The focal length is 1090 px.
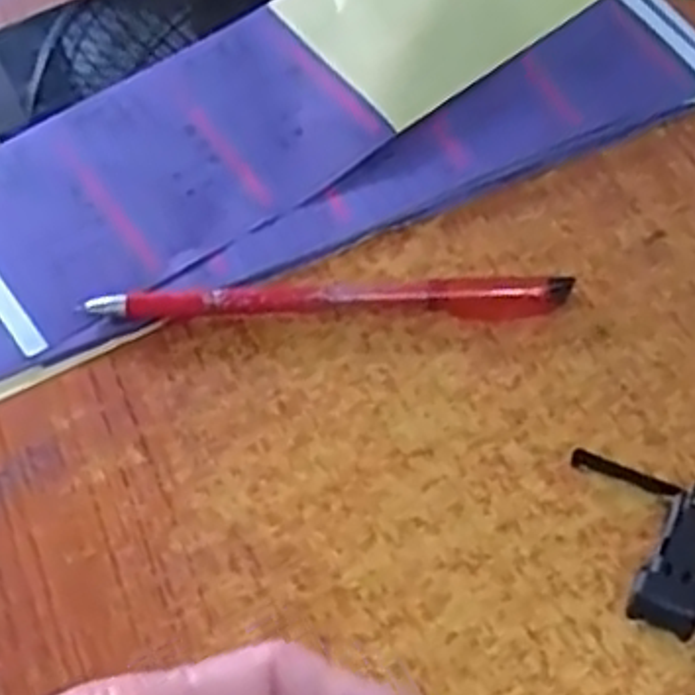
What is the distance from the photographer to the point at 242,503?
36.3 centimetres

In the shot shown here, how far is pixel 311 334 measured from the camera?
398mm

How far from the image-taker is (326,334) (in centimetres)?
39.8

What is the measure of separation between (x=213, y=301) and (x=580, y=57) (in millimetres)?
191

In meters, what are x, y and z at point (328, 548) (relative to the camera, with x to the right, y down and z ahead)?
(-0.006, 0.065, 0.352)

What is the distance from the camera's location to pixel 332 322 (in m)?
0.400

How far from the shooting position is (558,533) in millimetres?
351

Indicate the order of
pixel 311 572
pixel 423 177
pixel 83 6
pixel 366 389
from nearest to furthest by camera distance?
pixel 311 572 < pixel 366 389 < pixel 423 177 < pixel 83 6

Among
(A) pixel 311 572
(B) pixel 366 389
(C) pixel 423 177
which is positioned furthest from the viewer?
(C) pixel 423 177

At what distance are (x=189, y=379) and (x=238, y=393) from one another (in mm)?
19

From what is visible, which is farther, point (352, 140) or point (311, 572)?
point (352, 140)

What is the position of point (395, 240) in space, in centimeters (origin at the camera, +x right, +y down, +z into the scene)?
(1.9, -4.1, 42.1)

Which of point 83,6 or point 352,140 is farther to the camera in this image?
point 83,6

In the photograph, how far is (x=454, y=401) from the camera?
1.244 ft

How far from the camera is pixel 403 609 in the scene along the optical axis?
339mm

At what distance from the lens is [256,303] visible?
0.400 metres

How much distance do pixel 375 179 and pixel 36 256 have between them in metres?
0.135

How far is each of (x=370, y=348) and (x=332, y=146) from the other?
0.312 feet

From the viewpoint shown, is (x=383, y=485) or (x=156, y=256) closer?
(x=383, y=485)

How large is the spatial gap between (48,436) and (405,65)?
0.671 feet

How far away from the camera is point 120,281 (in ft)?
1.343

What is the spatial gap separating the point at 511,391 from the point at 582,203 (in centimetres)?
9.2

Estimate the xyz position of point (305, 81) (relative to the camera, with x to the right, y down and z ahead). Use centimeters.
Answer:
(-1.7, -10.9, 45.1)
